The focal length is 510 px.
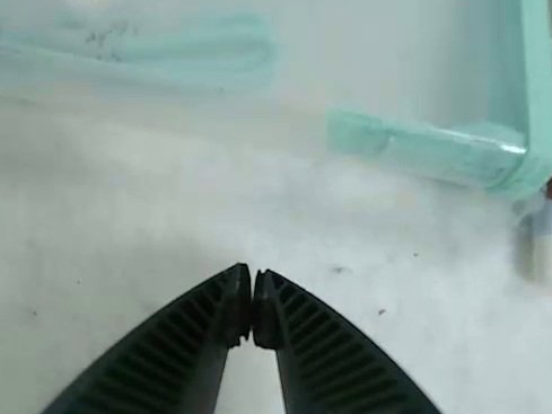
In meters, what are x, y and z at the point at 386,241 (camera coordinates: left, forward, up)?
(-0.041, 0.185, -0.013)

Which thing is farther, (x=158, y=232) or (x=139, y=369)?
(x=158, y=232)

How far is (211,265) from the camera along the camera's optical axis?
0.18m

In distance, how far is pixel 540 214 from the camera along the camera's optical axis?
179 millimetres

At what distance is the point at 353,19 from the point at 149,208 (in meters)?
0.10

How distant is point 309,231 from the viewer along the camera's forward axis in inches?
7.31

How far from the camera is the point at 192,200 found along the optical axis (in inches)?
7.38

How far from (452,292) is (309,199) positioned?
2.41 inches

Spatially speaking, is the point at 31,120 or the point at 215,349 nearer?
the point at 215,349

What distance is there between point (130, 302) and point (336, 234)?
7.7 centimetres

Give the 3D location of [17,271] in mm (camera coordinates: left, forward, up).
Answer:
(89, 177, -22)

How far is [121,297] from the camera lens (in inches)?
6.91

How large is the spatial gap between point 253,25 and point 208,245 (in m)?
0.08

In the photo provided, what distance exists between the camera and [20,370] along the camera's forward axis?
6.58 inches

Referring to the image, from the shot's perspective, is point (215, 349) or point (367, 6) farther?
point (367, 6)

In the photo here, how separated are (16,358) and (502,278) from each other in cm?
17.0

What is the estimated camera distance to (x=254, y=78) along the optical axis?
6.82 inches

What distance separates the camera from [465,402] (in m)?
0.17

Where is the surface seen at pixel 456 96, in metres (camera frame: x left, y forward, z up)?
(-0.062, 0.175, 0.038)

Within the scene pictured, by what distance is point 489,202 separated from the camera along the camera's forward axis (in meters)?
0.19

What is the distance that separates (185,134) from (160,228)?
0.117ft
